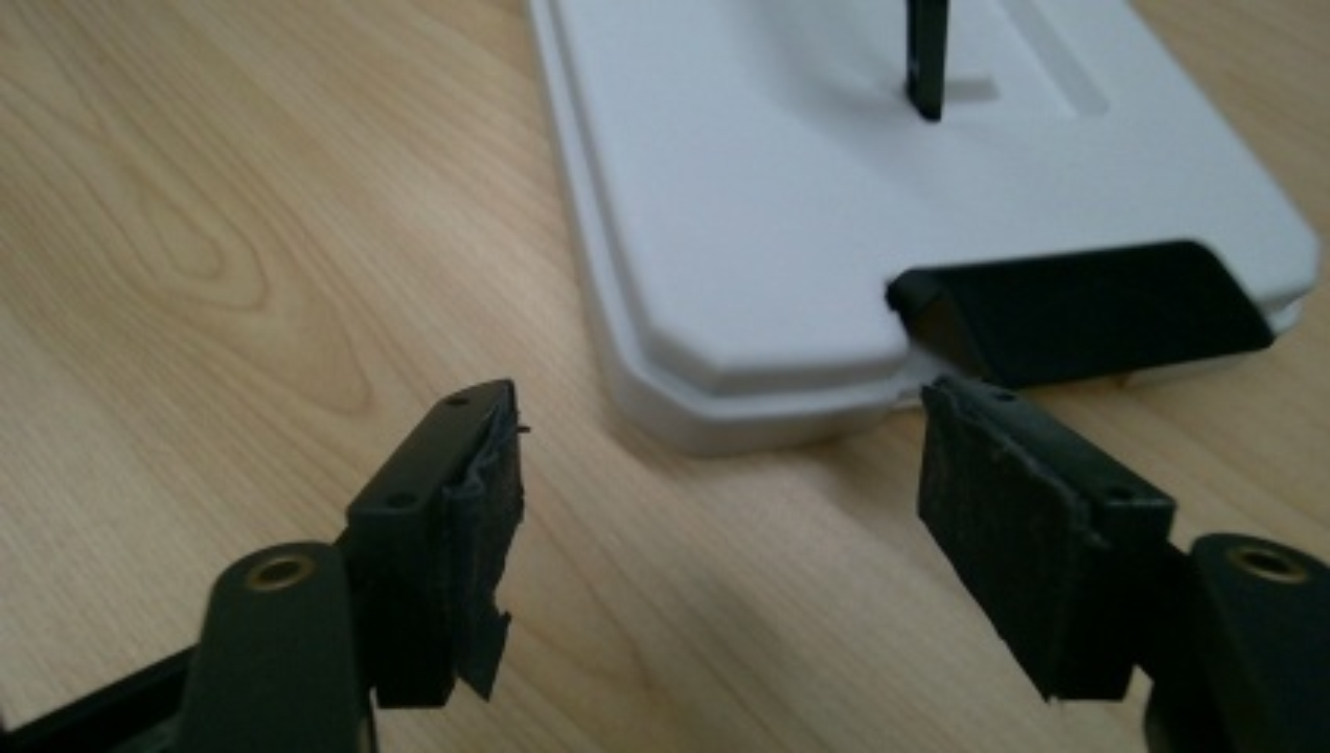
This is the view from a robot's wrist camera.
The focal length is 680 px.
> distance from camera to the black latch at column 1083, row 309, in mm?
131
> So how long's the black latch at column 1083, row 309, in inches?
2.7
